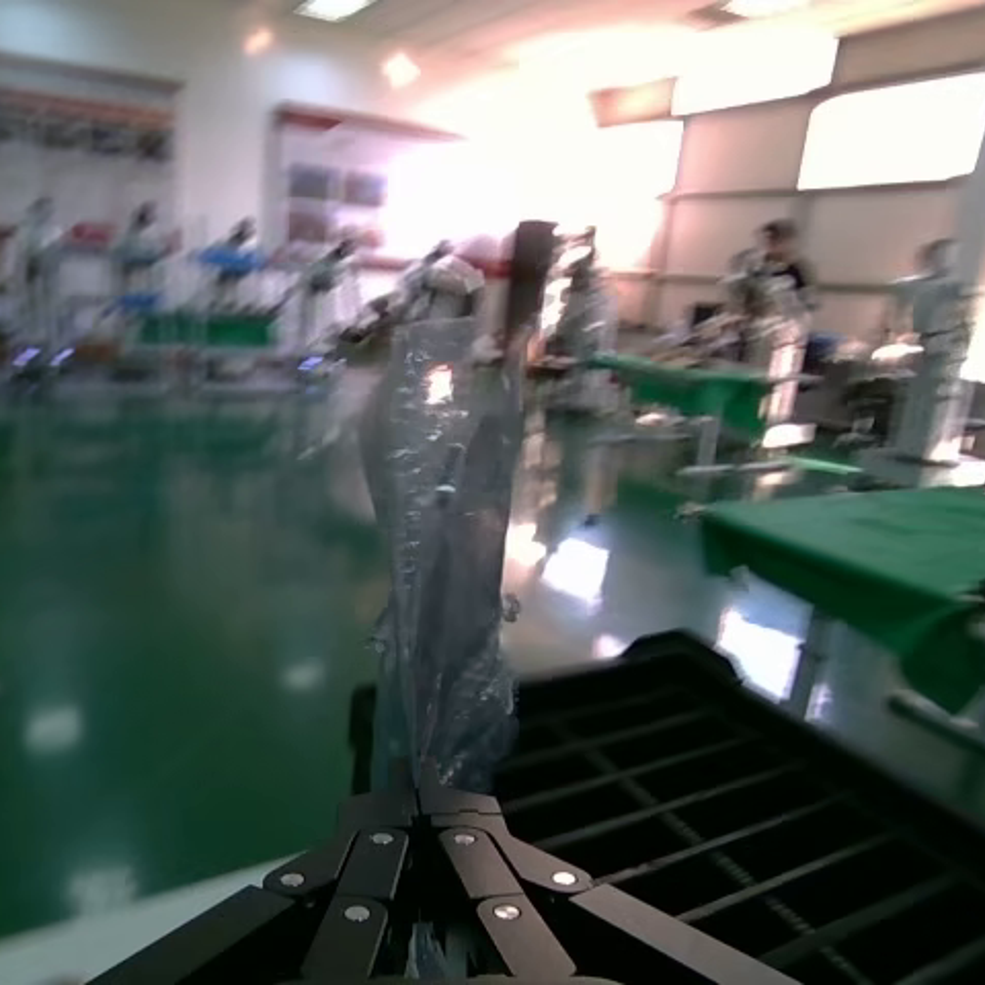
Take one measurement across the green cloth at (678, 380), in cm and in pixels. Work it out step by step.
Physical size: about 122.2 cm
Edge pixels: (596, 355), (760, 406)
Size in the image = sqrt((760 - 596)^2 + (406 - 355)^2) = 172 px
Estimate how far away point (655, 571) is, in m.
3.45
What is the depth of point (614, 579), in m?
3.32
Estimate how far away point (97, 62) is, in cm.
629.8
